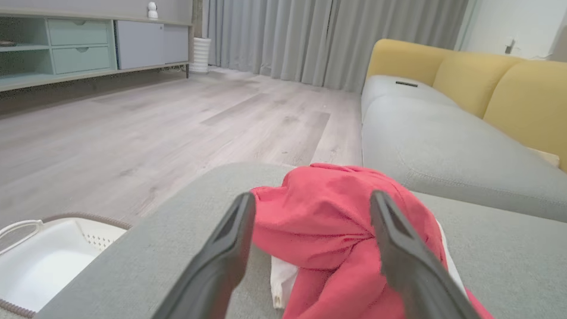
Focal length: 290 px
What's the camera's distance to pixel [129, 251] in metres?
About 0.29 m from the camera.
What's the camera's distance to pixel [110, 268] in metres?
About 0.27 m from the camera.
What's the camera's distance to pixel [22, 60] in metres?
About 1.59 m from the camera.
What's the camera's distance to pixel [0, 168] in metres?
About 1.09 m from the camera.
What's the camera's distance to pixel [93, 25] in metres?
About 1.85 m from the camera.
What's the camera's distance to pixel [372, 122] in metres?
About 1.30 m from the camera.
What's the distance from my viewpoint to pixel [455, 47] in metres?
Around 3.19 m.
